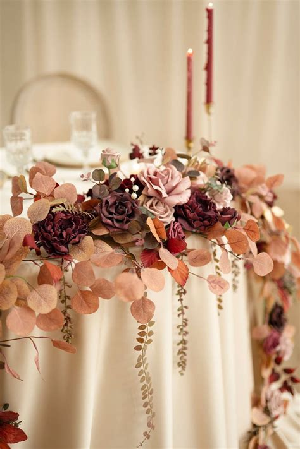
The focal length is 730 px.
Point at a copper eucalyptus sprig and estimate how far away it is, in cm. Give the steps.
Location: (181, 330)
Edges: (181, 285), (182, 375)
Size in pixels = √((182 − 181)² + (375 − 285)²) = 90 px
True size ≈ 18.9 cm
Distance from the camera = focal length × true size / size in pixels = 730 × 18.9 / 90 = 153.3 cm
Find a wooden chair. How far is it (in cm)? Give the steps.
Location: (57, 106)
Edges: (12, 106), (105, 106)
Size in pixels = 105 − 12 = 93 px
True size ≈ 40.0 cm
Distance from the camera = focal length × true size / size in pixels = 730 × 40.0 / 93 = 314.0 cm
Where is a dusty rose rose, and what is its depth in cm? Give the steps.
Location: (166, 184)
Edges: (140, 173), (189, 195)
Size in pixels = √((189 − 140)² + (195 − 173)²) = 54 px
True size ≈ 10.9 cm
Distance from the camera = focal length × true size / size in pixels = 730 × 10.9 / 54 = 147.4 cm
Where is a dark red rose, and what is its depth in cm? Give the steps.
Location: (60, 231)
Edges: (35, 240), (85, 221)
Size in pixels = √((85 − 35)² + (240 − 221)²) = 53 px
True size ≈ 10.0 cm
Distance from the camera = focal length × true size / size in pixels = 730 × 10.0 / 53 = 137.7 cm
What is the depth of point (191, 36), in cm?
294.6
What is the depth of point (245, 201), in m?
1.758
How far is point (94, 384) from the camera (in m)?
1.500
